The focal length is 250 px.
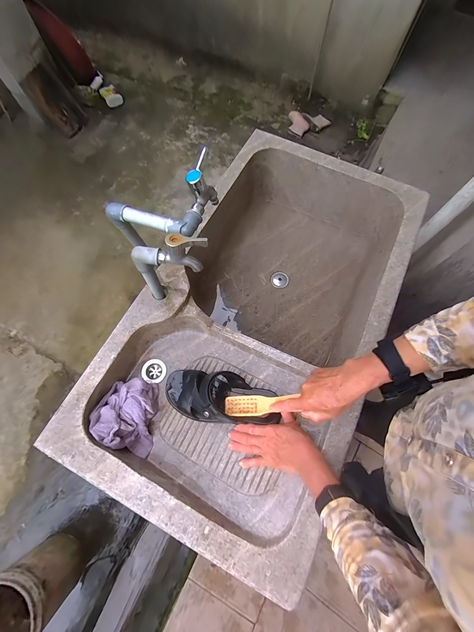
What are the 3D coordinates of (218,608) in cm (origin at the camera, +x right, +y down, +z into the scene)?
(-7.2, 114.8, 97.1)

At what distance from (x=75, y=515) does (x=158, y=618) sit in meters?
0.654

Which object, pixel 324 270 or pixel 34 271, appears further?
pixel 34 271

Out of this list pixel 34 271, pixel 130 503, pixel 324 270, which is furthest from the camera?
pixel 34 271

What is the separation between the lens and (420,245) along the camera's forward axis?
898 mm

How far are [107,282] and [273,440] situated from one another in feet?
5.252

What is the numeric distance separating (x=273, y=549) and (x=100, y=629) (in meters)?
1.603

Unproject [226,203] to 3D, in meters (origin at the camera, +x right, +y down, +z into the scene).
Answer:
(-0.033, -0.365, 0.800)

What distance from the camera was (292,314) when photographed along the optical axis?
806mm

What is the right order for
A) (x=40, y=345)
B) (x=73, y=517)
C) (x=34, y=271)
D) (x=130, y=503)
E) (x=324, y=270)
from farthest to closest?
(x=34, y=271)
(x=40, y=345)
(x=73, y=517)
(x=324, y=270)
(x=130, y=503)

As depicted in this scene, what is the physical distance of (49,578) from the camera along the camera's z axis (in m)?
1.040

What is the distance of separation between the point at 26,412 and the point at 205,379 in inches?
63.03

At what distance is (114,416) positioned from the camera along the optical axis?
514mm

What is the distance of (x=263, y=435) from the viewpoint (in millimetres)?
485

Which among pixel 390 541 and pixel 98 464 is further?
pixel 98 464

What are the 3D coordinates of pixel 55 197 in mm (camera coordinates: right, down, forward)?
(-1453, -949, 1979)

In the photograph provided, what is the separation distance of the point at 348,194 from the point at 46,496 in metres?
2.088

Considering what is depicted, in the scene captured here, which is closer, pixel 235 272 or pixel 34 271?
pixel 235 272

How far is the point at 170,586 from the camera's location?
123.8cm

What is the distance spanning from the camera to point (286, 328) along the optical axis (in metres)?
0.789

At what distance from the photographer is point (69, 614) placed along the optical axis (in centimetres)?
126.9

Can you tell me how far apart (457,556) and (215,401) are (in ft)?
1.388

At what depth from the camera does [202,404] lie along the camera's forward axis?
51.4cm
